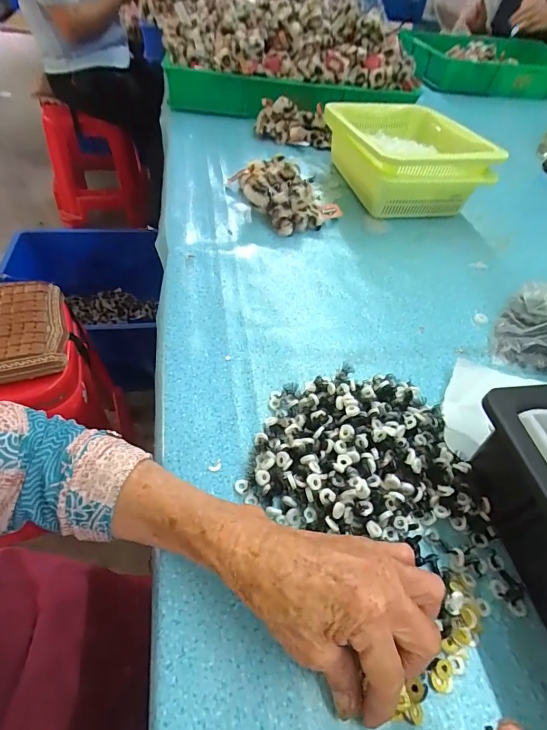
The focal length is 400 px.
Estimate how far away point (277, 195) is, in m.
0.591
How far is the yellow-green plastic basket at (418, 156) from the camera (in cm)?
66.7
